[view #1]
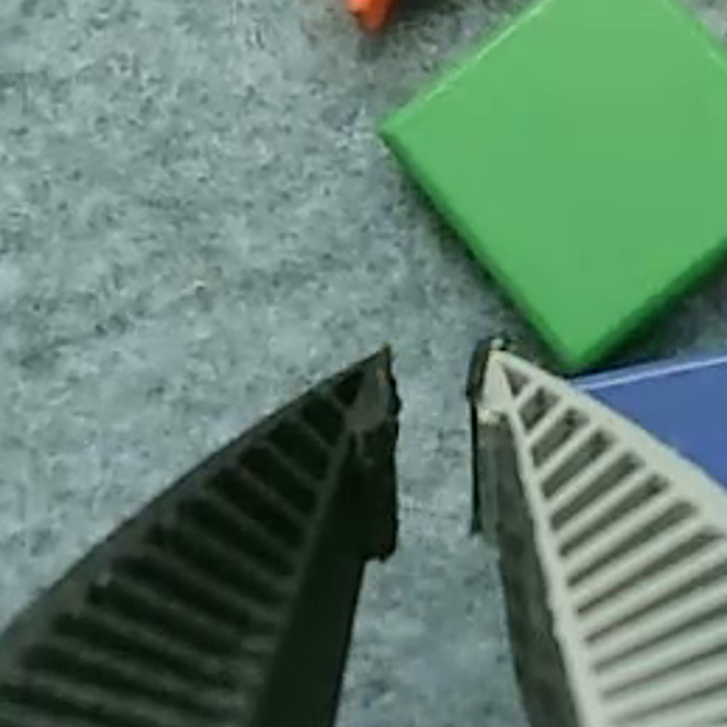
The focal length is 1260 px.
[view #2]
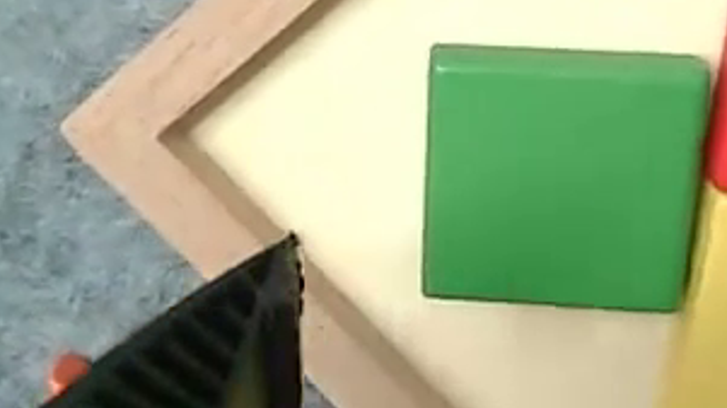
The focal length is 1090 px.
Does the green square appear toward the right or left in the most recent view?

Right.

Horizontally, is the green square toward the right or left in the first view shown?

Right.

